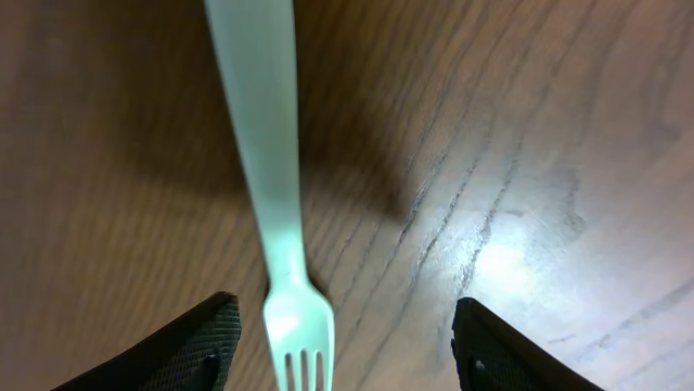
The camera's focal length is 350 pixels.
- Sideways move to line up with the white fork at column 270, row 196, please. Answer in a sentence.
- The left/right gap between the gripper fingers and the white fork at column 270, row 196 measures 2.4 centimetres left.
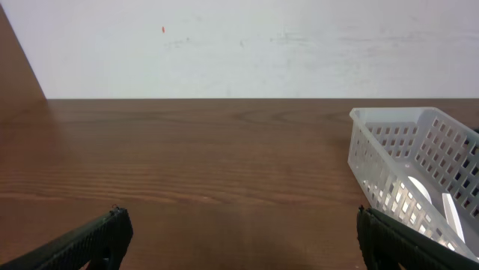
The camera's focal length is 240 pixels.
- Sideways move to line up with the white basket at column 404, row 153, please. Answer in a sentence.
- The left/right gap between the gripper fingers and the white basket at column 404, row 153 measures 25.6 centimetres right.
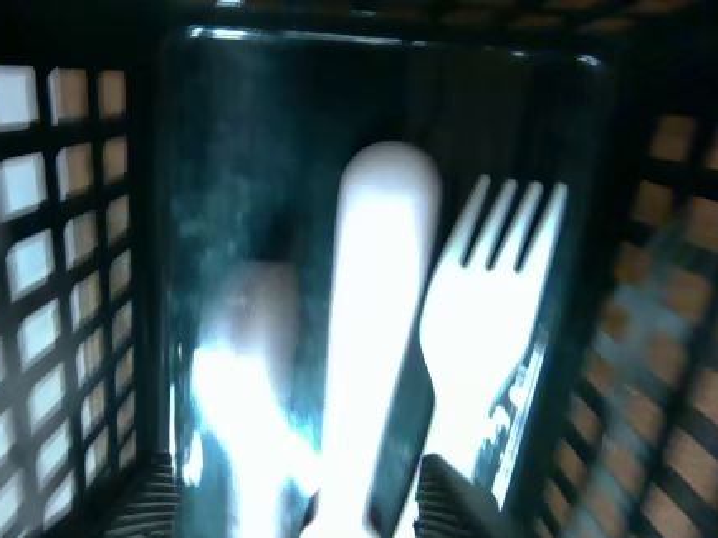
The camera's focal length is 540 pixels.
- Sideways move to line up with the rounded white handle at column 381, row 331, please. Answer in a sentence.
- The left/right gap between the gripper fingers and the rounded white handle at column 381, row 331 measures 2.2 centimetres right.
